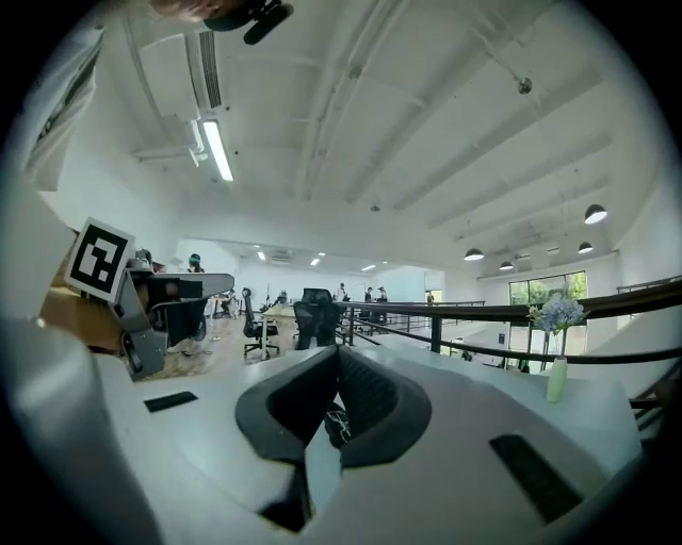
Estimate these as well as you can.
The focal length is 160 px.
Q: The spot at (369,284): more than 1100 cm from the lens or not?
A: No
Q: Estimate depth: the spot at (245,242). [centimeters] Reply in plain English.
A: The range from the camera to the spot at (245,242) is 316.5 cm.
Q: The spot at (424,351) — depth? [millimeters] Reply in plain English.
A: From the viewpoint of this photo, the spot at (424,351) is 822 mm away.
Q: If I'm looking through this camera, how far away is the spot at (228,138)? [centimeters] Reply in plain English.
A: From the lens, the spot at (228,138) is about 187.2 cm away.
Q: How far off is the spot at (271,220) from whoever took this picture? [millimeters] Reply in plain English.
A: From where the picture was taken, the spot at (271,220) is about 3394 mm away.
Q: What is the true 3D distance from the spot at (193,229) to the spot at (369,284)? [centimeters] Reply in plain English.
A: The straight-line distance between the spot at (193,229) and the spot at (369,284) is 499.1 cm.
